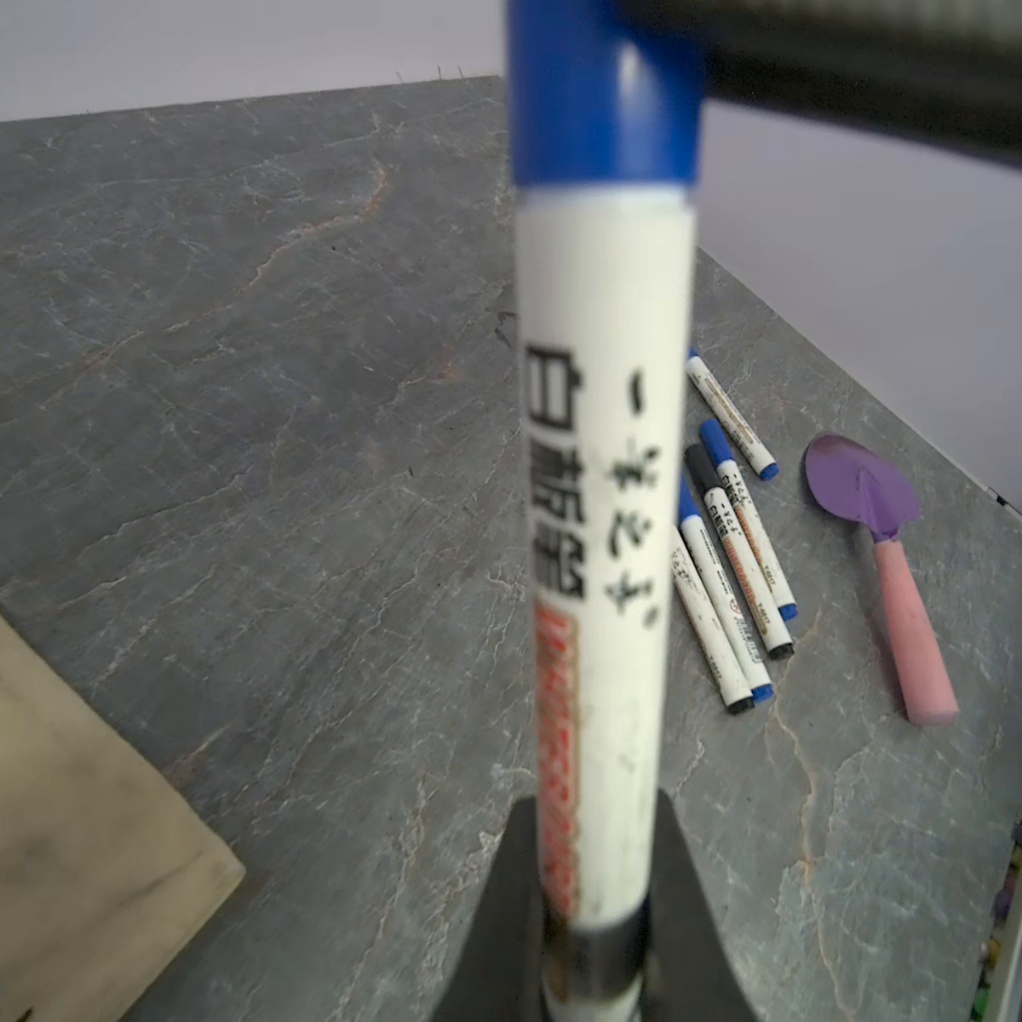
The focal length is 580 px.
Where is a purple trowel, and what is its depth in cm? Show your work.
Location: (860, 487)
Edge pixels: (837, 435), (958, 711)
Size in pixels = sqrt((958 - 837)^2 + (711 - 435)^2) = 301 px
Physical size: about 18.9 cm
Depth = focal length * physical size / size in pixels = 580 * 18.9 / 301 = 36.4 cm
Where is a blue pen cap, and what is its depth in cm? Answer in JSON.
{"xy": [588, 136], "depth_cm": 3.7}
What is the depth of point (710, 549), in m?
0.332
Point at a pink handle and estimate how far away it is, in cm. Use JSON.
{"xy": [922, 675], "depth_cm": 31.9}
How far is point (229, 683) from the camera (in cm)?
23.7
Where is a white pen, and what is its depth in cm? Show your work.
Location: (713, 434)
Edge pixels: (706, 420), (793, 617)
Size in pixels = sqrt((793 - 706)^2 + (617 - 420)^2) = 215 px
Physical size: about 13.3 cm
Depth = focal length * physical size / size in pixels = 580 * 13.3 / 215 = 35.9 cm
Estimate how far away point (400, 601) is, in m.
0.277
